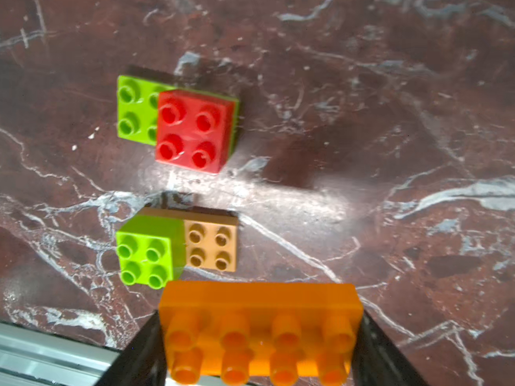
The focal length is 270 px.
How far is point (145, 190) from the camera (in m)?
0.170
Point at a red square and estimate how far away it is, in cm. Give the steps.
Pixel: (194, 125)
Endpoints: (185, 167), (199, 94)
Apparent size = sqrt((199 - 185)^2 + (167 - 94)^2) = 74 px
Real size: about 3.3 cm
Distance = focal length * real size / apparent size = 270 * 3.3 / 74 = 12.0 cm
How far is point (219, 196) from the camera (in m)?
0.163
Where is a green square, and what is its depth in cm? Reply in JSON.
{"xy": [152, 237], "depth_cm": 14.5}
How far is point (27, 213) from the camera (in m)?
0.189
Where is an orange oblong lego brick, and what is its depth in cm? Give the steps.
Pixel: (238, 330)
Endpoints: (162, 333), (355, 336)
Apparent size = sqrt((355 - 162)^2 + (336 - 333)^2) = 193 px
Real size: about 5.9 cm
Distance = focal length * real size / apparent size = 270 * 5.9 / 193 = 8.3 cm
